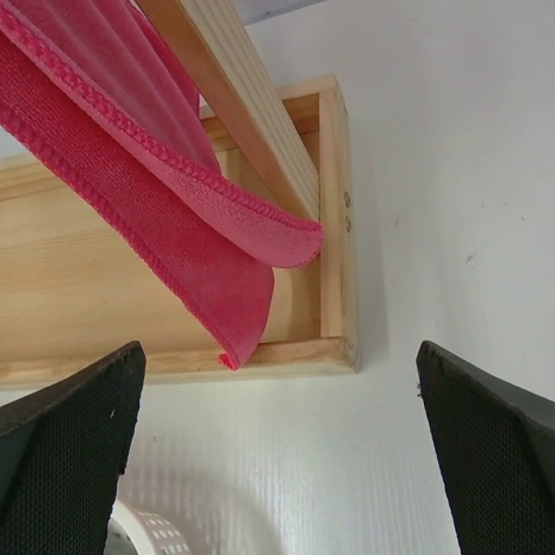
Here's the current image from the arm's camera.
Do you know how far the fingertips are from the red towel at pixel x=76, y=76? around 3.8 in
